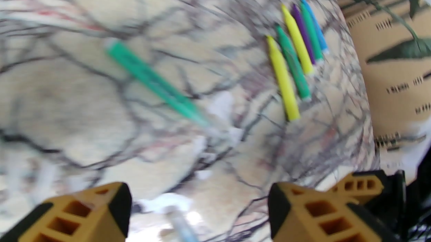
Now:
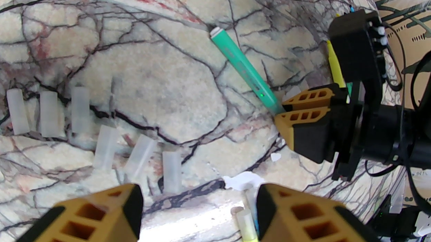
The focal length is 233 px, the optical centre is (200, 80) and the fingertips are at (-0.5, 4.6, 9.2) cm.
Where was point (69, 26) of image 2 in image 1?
out of view
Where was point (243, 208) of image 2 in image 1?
[173, 231]
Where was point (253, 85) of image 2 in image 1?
[167, 97]
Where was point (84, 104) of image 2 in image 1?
out of view
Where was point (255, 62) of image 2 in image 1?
[170, 69]
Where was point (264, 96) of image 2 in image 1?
[181, 108]
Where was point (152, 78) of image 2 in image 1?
[51, 97]
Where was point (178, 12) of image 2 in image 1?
[80, 21]
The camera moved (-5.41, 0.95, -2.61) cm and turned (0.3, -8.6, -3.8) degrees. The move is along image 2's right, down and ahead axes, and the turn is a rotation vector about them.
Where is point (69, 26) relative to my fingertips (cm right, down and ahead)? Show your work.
In image 1: out of view, so can't triangulate
Estimated depth ≈ 17.5 cm
Right of the camera ≈ -11.5 cm
Down from the camera ≈ -4.8 cm
Offset = (right, down, depth) − fingertips = (-11.5, -4.8, 17.5) − (-0.5, 4.6, 9.2) = (-11.0, -9.4, 8.3) cm
Is that point where the fingertips would close? no
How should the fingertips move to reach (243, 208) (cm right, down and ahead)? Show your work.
In image 1: (173, 231)
Lens distortion: too large to triangulate
Estimated depth ≈ 20.9 cm
Right of the camera ≈ 4.5 cm
Down from the camera ≈ 13.4 cm
Offset = (right, down, depth) − fingertips = (4.5, 13.4, 20.9) − (-0.5, 4.6, 9.2) = (5.0, 8.8, 11.7) cm
Is that point where the fingertips would close? no
